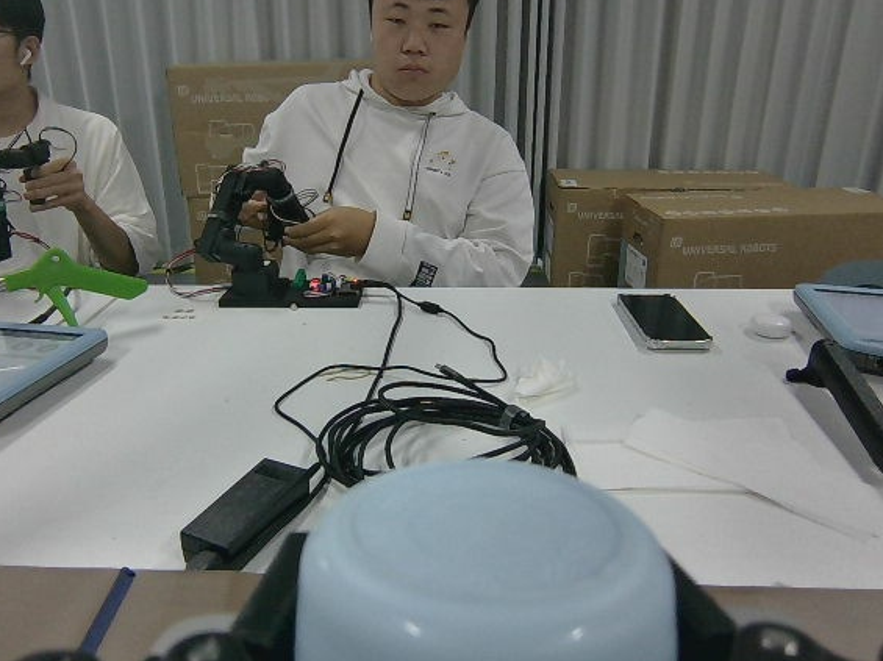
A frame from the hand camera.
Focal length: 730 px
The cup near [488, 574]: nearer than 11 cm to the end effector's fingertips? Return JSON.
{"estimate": true}

